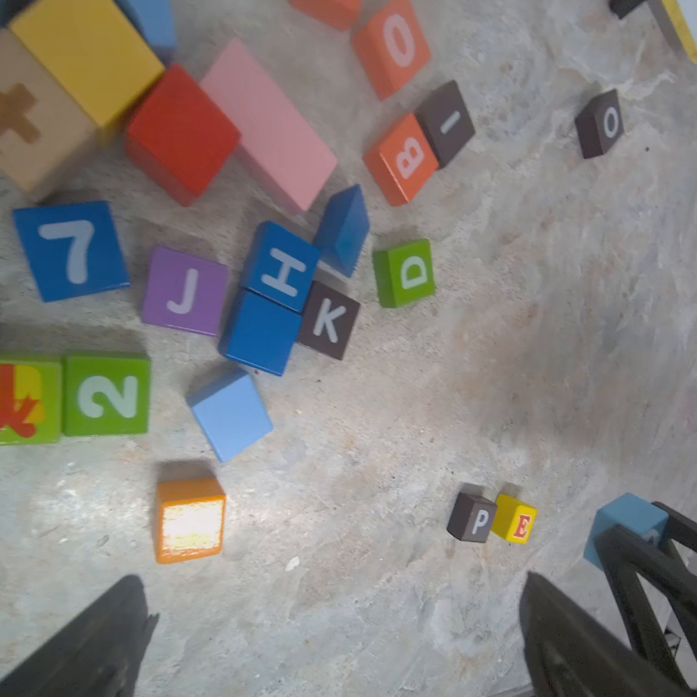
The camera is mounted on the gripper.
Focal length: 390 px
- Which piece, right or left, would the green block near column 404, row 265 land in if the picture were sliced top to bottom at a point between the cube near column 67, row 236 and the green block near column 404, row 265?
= right
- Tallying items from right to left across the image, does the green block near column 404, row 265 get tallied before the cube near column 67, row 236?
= yes
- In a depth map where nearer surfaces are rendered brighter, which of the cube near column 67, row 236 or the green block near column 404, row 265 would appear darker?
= the green block
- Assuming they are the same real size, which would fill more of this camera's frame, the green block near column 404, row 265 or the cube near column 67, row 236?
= the cube
